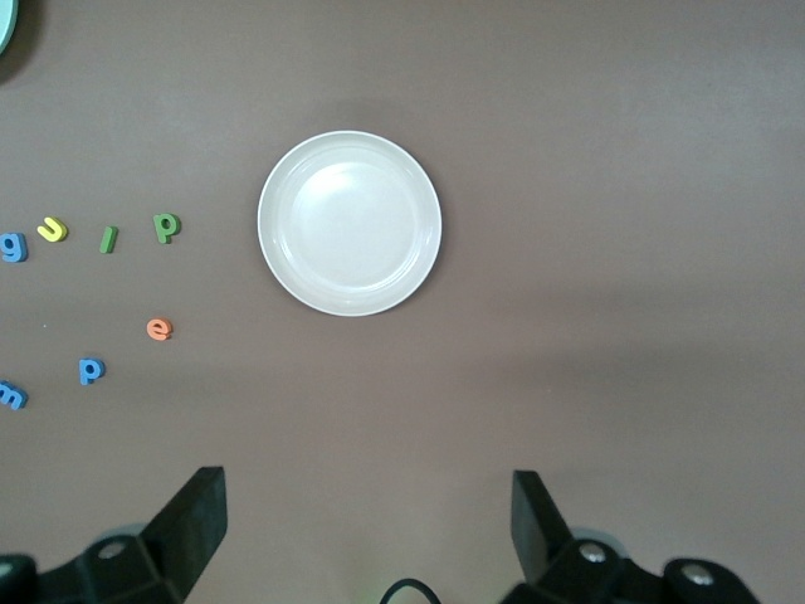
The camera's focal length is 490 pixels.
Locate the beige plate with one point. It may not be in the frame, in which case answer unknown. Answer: 350,223
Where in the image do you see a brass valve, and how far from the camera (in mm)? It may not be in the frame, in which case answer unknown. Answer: unknown
